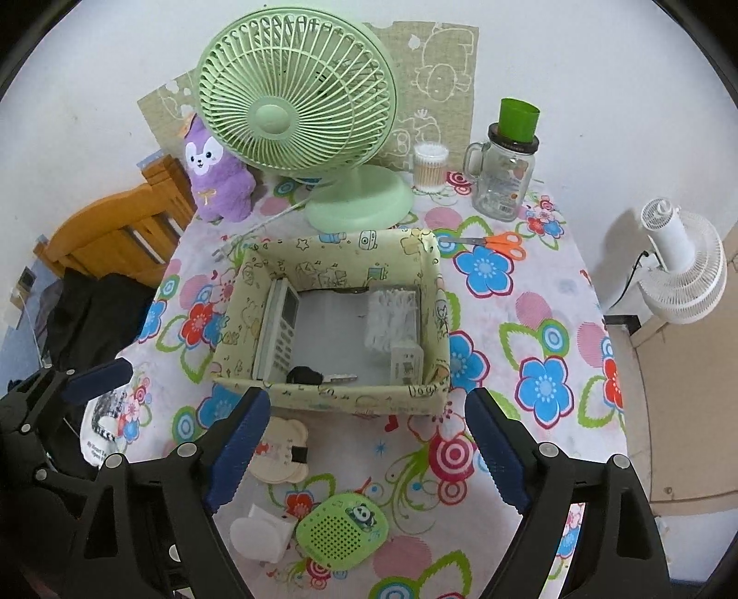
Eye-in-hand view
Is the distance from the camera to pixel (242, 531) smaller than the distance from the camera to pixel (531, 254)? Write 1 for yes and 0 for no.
1
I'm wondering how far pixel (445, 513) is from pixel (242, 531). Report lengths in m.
0.196
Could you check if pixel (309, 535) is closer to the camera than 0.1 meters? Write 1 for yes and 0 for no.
0
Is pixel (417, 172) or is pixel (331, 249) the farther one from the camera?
pixel (417, 172)
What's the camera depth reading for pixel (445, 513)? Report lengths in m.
0.220
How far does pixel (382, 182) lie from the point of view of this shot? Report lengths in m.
0.419
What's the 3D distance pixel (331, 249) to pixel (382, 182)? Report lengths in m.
0.213
